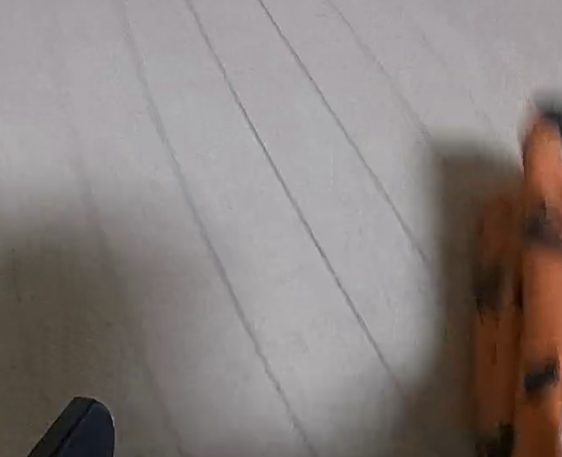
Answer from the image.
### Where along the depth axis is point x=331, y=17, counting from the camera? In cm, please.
The depth is 24.7 centimetres.

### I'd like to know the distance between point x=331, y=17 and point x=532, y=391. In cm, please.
That's roughly 19.7 centimetres.

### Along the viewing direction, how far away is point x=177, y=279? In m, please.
I'd estimate 0.164 metres.

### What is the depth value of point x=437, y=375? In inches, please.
It's 6.1 inches away.

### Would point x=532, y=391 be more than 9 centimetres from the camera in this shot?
Yes

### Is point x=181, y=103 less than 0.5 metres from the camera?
Yes

